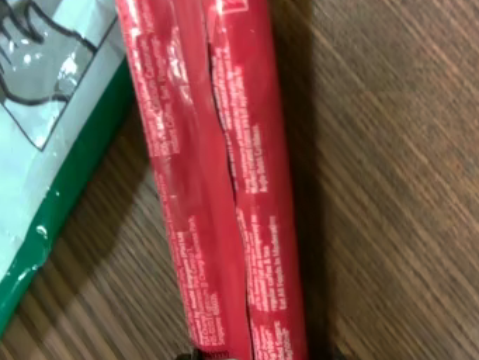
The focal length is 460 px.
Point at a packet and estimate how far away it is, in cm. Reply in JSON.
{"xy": [193, 10], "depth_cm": 7.9}
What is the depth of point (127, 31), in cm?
8.1
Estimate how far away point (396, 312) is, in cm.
9.4
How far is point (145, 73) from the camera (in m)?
0.081
